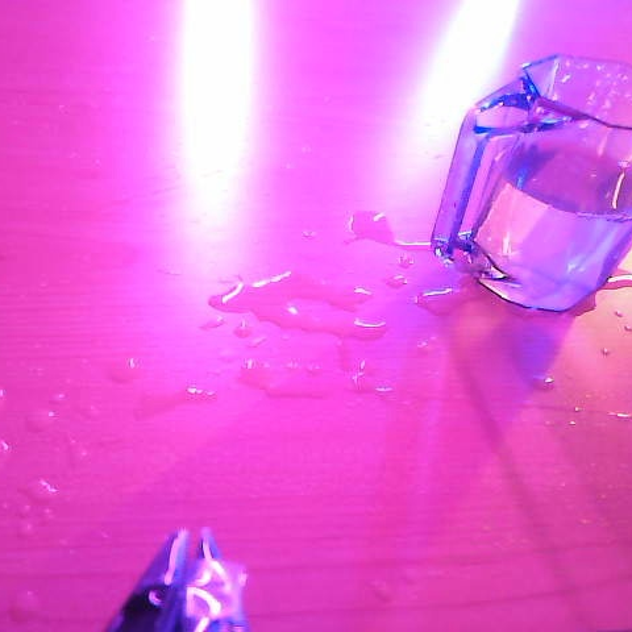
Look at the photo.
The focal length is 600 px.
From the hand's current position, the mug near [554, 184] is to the right.
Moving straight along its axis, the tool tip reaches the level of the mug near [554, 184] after 192 millimeters.
